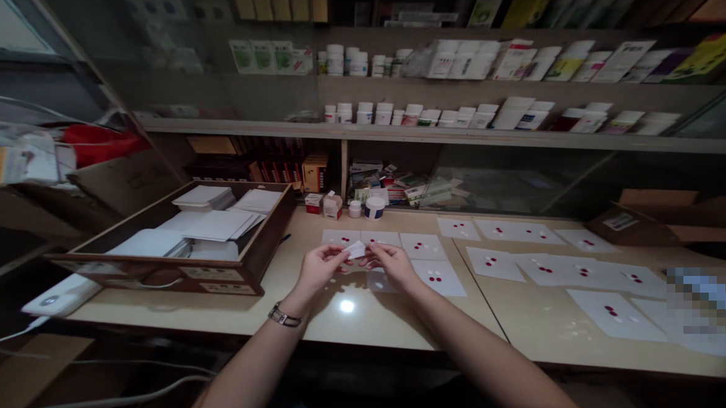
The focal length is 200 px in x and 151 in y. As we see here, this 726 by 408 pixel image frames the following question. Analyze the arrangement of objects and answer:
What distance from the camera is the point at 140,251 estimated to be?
1.095 feet

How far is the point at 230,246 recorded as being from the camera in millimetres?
377

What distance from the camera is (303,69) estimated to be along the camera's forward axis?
0.411 meters

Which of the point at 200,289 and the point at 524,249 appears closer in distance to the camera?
the point at 200,289

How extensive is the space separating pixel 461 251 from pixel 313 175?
0.513 meters

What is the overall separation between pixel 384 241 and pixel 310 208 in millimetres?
250

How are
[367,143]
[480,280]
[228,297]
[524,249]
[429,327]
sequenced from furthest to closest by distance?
[367,143] > [524,249] > [480,280] > [228,297] > [429,327]

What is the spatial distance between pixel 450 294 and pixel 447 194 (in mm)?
381

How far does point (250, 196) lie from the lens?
1.692ft

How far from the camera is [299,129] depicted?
42.6 cm

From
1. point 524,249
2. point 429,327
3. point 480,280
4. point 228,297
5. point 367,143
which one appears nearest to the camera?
point 429,327

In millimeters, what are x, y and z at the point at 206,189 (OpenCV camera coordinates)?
(-436, -52, 504)

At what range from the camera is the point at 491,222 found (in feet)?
2.073

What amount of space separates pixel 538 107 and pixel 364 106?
359 mm

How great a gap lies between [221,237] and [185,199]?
216 mm

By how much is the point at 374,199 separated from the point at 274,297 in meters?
0.370

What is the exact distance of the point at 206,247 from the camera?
0.387 m

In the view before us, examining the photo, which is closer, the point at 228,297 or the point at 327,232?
the point at 228,297

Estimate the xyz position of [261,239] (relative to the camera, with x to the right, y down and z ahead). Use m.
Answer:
(-0.200, 0.092, 0.366)

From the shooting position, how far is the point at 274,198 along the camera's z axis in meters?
0.515

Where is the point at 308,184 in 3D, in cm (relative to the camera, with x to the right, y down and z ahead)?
(-19.3, -9.1, 66.8)

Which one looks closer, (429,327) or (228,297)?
(429,327)

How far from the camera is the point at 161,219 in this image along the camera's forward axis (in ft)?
1.408
